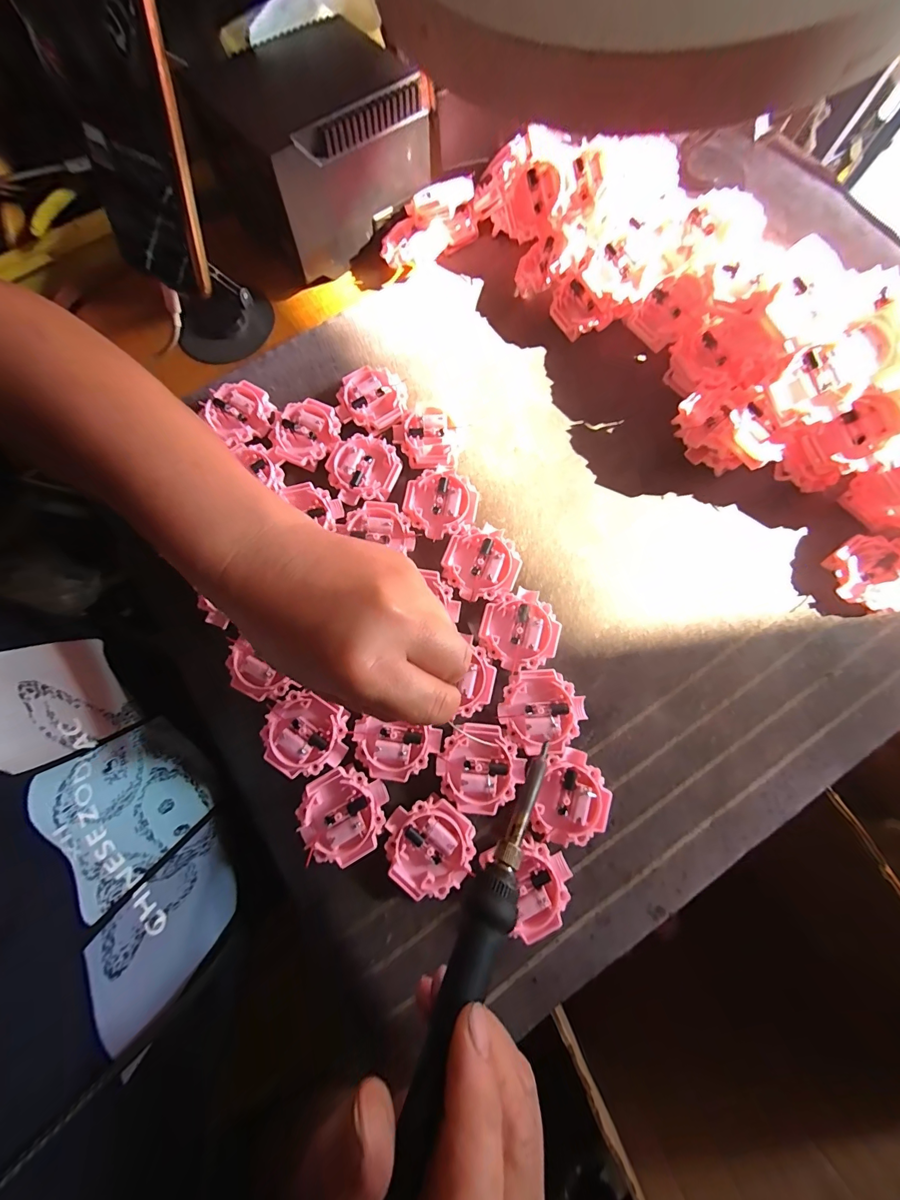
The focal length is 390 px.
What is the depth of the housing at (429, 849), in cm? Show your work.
Endpoints: (429, 797), (429, 899)
Real size ≈ 6.2 cm
Apparent size = 899 − 797 = 102 px
Depth = focal length × real size / apparent size = 390 × 6.2 / 102 = 23.7 cm
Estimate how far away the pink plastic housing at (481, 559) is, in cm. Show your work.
Endpoints: (440, 563), (522, 563)
Real size ≈ 5.8 cm
Apparent size = 522 − 440 = 82 px
Depth = focal length × real size / apparent size = 390 × 5.8 / 82 = 27.6 cm
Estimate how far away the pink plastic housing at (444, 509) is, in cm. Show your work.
Endpoints: (402, 506), (477, 505)
Real size ≈ 5.5 cm
Apparent size = √((477 − 402)² + (506 − 505)²) = 75 px
Depth = focal length × real size / apparent size = 390 × 5.5 / 75 = 28.6 cm
